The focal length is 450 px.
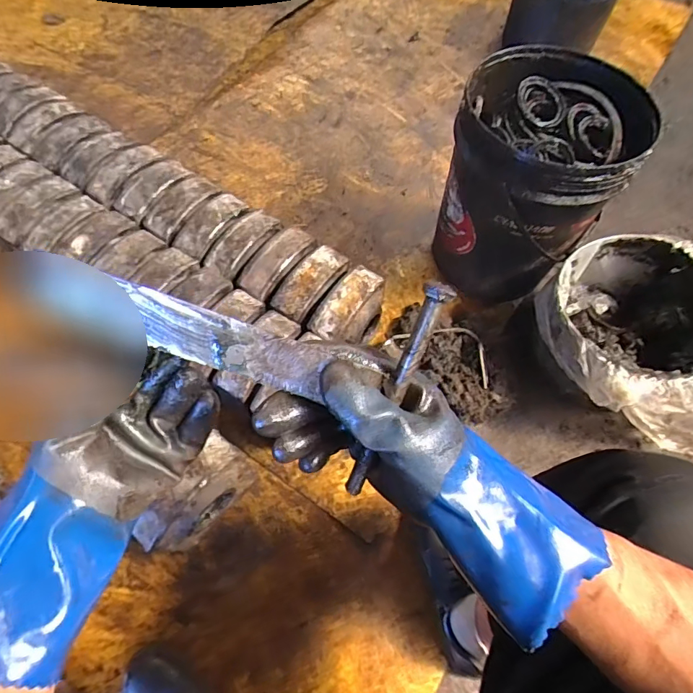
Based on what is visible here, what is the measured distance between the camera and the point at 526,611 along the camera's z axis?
0.266 metres

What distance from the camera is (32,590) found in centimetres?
29.8

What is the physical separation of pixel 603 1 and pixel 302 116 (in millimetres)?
971

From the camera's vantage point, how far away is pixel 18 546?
30.0cm

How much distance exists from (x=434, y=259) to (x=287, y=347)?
876 mm

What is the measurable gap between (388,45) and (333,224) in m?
0.757

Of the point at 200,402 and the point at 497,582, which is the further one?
the point at 200,402

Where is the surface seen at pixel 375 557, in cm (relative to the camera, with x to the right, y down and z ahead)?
(5.2, 37.4, 80.4)

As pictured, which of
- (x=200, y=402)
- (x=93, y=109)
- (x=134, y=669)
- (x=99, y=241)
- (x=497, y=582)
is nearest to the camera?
(x=497, y=582)

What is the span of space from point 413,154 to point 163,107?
0.720 m

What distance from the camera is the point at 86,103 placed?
1.293 metres

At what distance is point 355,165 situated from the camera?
1232 millimetres

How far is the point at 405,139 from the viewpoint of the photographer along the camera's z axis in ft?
4.230

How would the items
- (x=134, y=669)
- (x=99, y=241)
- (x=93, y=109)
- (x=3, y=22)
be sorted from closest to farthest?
(x=134, y=669)
(x=99, y=241)
(x=93, y=109)
(x=3, y=22)

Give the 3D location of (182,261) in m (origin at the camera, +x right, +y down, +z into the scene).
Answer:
(-0.302, -0.157, 0.837)

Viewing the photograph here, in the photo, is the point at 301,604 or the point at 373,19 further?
the point at 373,19

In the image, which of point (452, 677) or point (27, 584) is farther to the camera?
point (452, 677)

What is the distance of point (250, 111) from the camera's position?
1295mm

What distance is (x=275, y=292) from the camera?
814 mm

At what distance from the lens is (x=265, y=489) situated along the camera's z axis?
2.766 ft

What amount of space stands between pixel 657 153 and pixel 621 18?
2.128 feet

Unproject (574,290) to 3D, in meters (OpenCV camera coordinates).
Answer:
(0.526, -0.129, 1.047)

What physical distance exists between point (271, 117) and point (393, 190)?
0.423 metres
